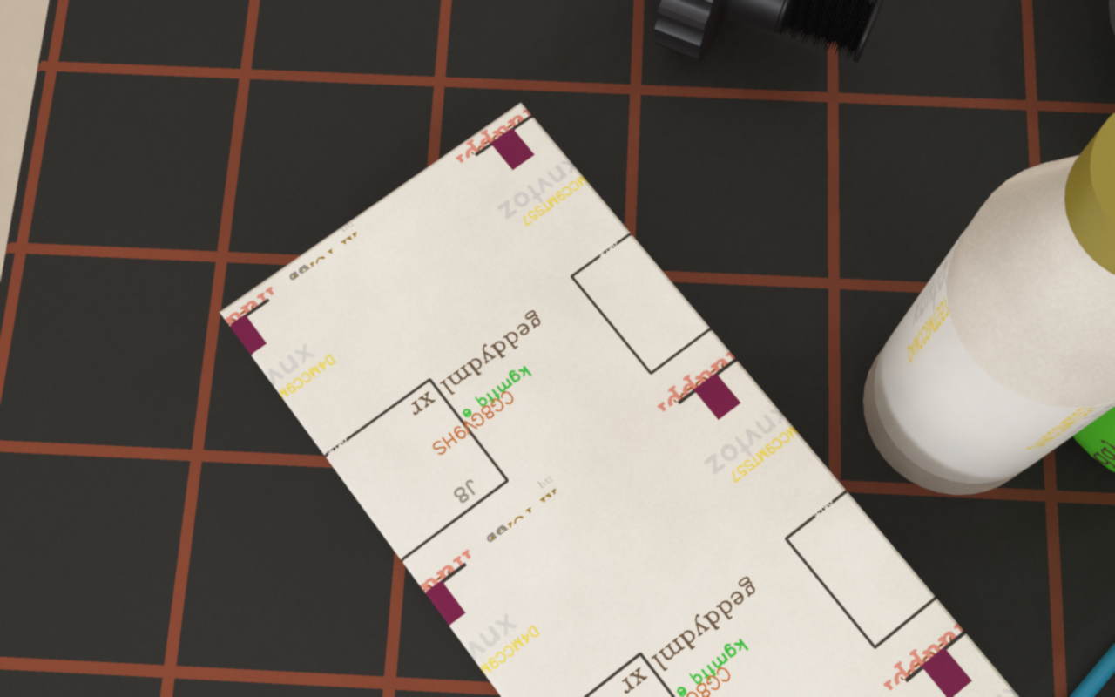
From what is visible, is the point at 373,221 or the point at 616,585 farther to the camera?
the point at 373,221

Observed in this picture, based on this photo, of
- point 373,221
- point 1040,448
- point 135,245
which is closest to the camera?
point 1040,448

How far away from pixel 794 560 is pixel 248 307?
143 mm

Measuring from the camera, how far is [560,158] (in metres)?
0.358

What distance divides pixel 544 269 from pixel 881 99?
0.122 meters

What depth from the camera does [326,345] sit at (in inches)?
13.56

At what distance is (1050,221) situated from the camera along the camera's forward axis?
10.09 inches

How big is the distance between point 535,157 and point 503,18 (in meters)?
0.075

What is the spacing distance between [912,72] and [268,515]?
217mm

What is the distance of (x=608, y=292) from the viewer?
347 millimetres

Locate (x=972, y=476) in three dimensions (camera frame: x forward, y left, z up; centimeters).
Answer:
(35.1, -10.1, -3.1)

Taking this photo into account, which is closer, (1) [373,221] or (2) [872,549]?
(2) [872,549]

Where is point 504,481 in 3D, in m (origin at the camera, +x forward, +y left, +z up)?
(0.334, 0.012, -0.031)

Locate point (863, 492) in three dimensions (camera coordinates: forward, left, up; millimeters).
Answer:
(373, -80, -37)

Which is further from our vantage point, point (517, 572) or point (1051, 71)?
point (1051, 71)

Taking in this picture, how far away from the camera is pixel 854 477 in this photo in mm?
375

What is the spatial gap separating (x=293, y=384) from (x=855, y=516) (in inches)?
5.33

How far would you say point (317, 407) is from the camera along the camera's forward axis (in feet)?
1.116

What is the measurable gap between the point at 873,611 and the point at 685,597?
0.042 metres

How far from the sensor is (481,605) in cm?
32.6

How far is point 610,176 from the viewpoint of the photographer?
0.400 meters

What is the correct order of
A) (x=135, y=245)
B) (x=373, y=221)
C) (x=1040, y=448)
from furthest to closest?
(x=135, y=245) > (x=373, y=221) > (x=1040, y=448)

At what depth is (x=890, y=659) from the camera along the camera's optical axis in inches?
12.65
